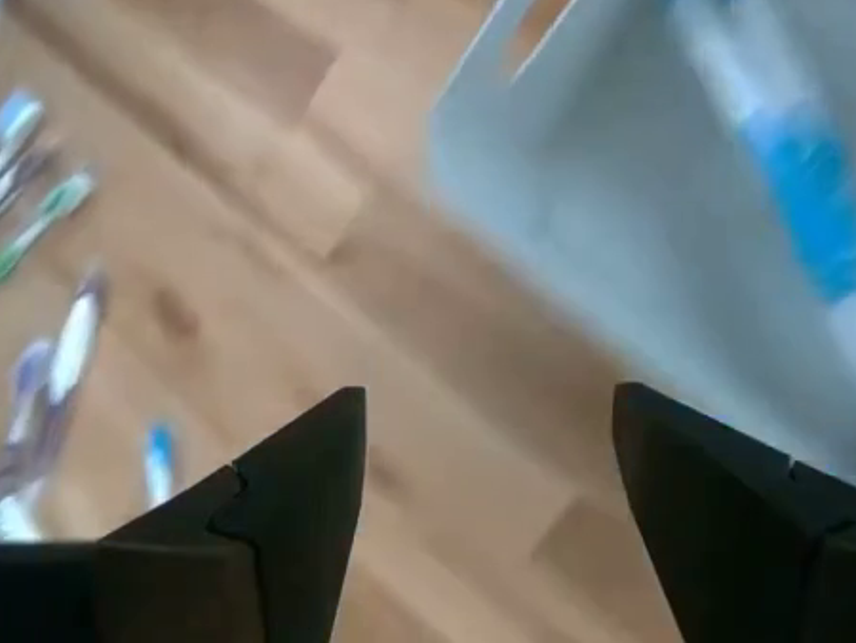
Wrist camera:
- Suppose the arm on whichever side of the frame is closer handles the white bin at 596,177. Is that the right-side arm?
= yes
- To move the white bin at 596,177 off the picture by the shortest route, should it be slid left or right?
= right
